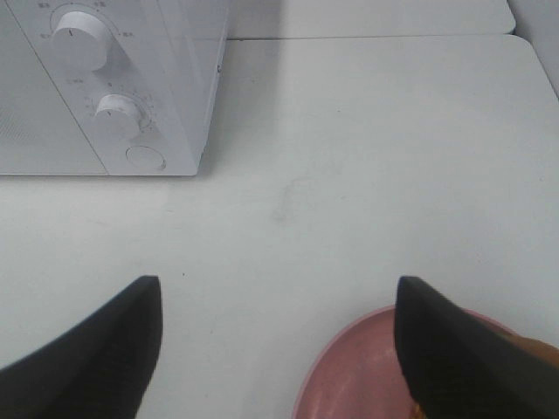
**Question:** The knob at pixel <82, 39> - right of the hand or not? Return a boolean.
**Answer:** False

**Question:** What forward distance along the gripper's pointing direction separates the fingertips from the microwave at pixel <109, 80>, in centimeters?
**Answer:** 25.5 centimeters.

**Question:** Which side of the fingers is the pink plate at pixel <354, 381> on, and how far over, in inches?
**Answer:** Right: 2.3 inches.

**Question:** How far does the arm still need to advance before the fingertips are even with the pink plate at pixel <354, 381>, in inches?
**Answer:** 6.2 inches.

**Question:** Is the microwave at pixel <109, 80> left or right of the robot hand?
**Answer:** Left.

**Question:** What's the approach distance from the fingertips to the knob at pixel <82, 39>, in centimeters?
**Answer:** 21.6 centimeters.

